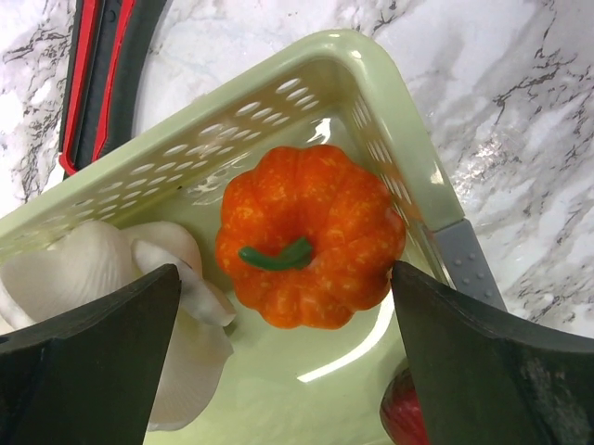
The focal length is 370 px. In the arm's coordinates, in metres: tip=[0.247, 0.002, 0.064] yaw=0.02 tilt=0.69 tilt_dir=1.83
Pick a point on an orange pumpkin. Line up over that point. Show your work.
Orange pumpkin: pixel (310, 238)
Going straight down, the gripper lands at: (284, 272)
Offset right in the picture ~ 0.010 m
Offset up in the picture ~ 0.014 m
Picture right, in the arm's axes = (cos(yaw), sin(yaw)) = (cos(0.02), sin(0.02)) = (1.000, 0.020)
Picture up, in the arm's axes = (-sin(yaw), cos(yaw)) = (-0.020, 1.000)
Move = offset right * picture right + offset up * picture up = 0.010 * (1.000, 0.020) + 0.014 * (-0.020, 1.000) = (0.010, 0.014) m
Goal = tip + move = (0.247, 0.002) + (0.010, 0.014) = (0.257, 0.016) m
Distance to move = sqrt(0.010**2 + 0.014**2) = 0.017 m
Lined up to begin with (within 0.02 m)? 0.017 < 0.02, so yes
